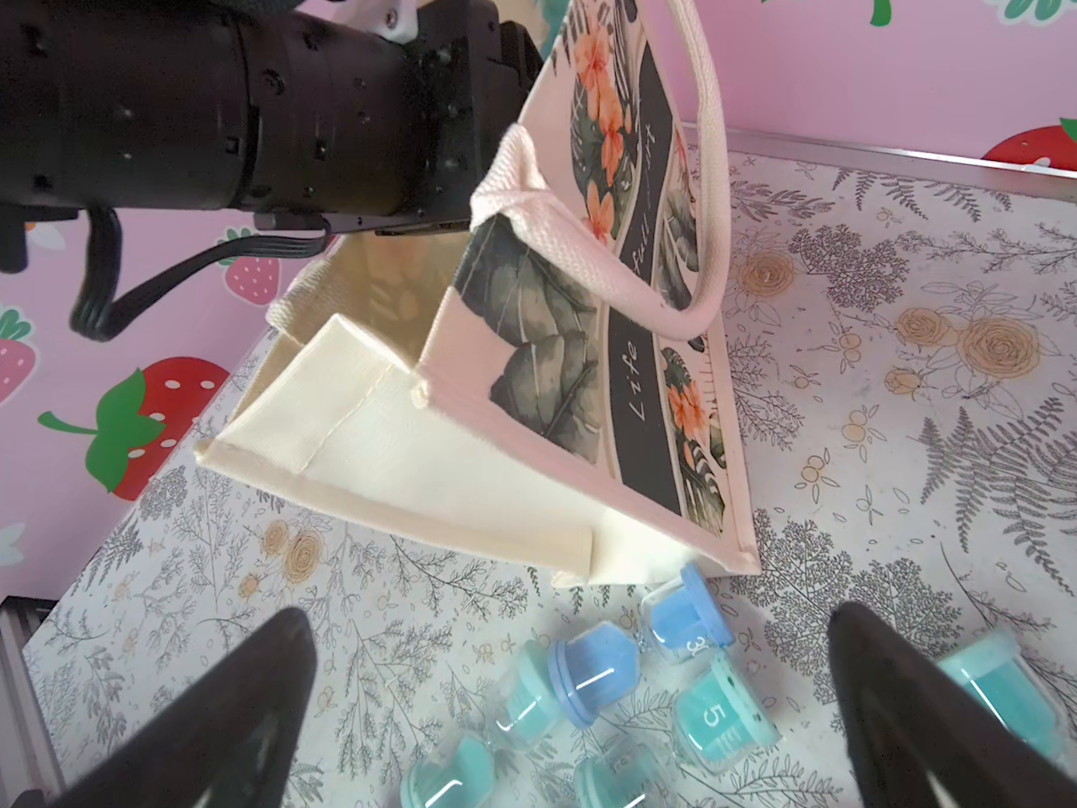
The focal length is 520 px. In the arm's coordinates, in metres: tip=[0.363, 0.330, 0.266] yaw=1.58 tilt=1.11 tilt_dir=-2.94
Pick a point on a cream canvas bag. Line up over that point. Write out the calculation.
Cream canvas bag: at (485, 401)
Spot straight below the gripper: (717, 702)
Error right in the picture ≈ -0.021 m
Error up in the picture ≈ 0.047 m
Picture right, in the arm's axes = (cos(yaw), sin(yaw)) = (cos(1.58), sin(1.58)) = (-0.009, 1.000)
Picture up, in the arm's axes = (-sin(yaw), cos(yaw)) = (-1.000, -0.009)
Move = error right × picture right + error up × picture up = -0.021 × (-0.009, 1.000) + 0.047 × (-1.000, -0.009) = (-0.047, -0.021) m
Target = tip + move = (0.363, 0.330) + (-0.047, -0.021) = (0.316, 0.309) m
Distance to move = √((-0.047)² + (-0.021)²) = 0.051 m
Lined up to begin with (within 0.02 m)? 0.051 ≥ 0.02, so no
